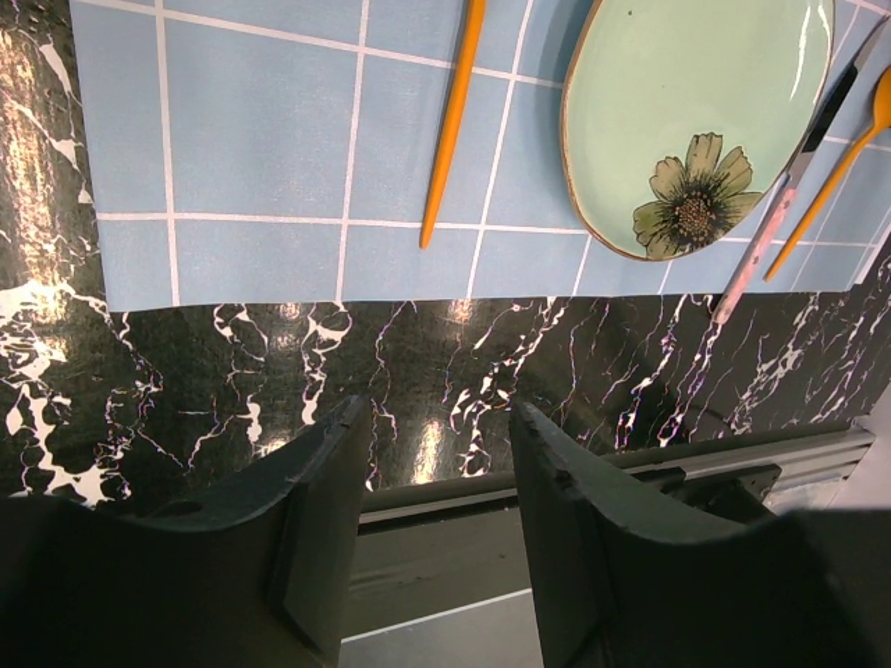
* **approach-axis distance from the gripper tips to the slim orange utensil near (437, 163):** 6.9 inches.
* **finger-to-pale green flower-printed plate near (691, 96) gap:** 11.3 inches.
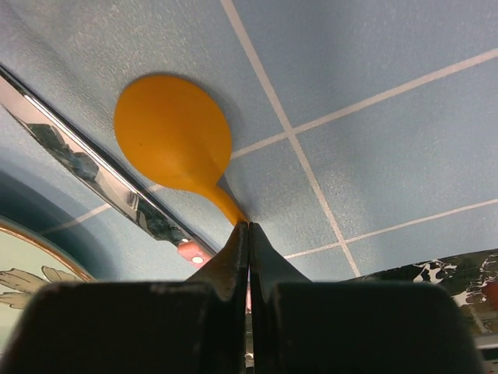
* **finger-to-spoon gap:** 2.6 inches.
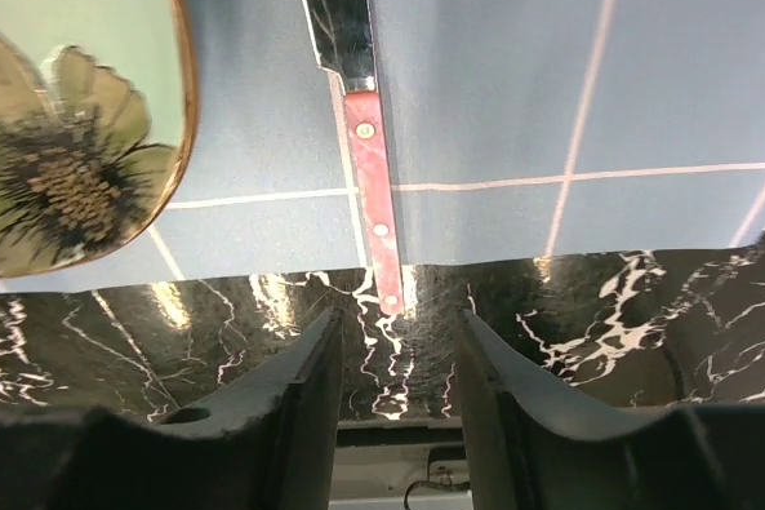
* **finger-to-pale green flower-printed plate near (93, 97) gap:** 4.4 inches.
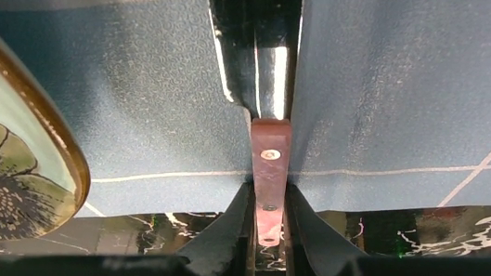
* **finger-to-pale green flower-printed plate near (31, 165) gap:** 3.3 inches.
